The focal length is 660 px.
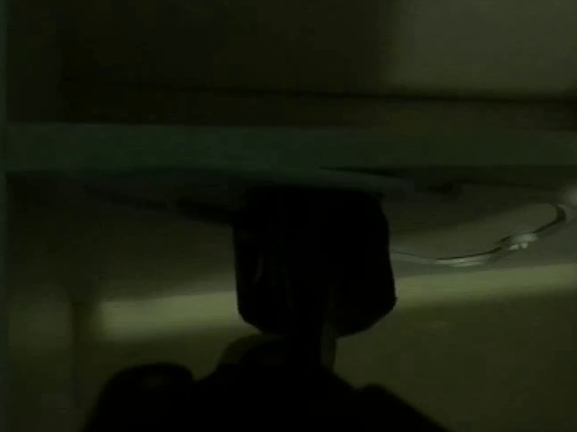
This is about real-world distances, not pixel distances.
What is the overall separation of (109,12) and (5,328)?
327 mm

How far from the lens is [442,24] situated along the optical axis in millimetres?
486

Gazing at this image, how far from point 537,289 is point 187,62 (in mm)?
405

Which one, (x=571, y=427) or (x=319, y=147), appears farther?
(x=571, y=427)

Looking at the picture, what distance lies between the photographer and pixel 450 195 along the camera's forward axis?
0.793 feet

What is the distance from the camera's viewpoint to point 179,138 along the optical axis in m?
0.19

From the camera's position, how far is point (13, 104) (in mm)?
190

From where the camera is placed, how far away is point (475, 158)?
0.21 m

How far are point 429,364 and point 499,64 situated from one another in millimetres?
285

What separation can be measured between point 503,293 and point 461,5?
1.013ft

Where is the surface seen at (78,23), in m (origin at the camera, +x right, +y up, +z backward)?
(-0.136, 0.128, -0.460)

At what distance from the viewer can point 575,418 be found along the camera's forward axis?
625 millimetres

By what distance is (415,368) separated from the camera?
0.60m

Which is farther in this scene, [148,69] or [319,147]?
[148,69]

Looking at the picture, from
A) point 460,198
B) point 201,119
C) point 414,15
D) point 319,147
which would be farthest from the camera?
point 201,119

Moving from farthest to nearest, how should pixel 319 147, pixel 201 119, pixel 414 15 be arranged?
pixel 201 119, pixel 414 15, pixel 319 147

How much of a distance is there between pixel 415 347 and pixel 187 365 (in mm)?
206

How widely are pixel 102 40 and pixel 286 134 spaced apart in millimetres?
329

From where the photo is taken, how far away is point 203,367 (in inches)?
21.84

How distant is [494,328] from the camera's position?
2.064ft

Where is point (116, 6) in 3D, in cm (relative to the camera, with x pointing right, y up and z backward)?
(-10.8, 13.4, -43.9)

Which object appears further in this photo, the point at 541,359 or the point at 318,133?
the point at 541,359

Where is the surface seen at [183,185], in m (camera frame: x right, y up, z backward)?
(-0.030, 0.009, -0.199)
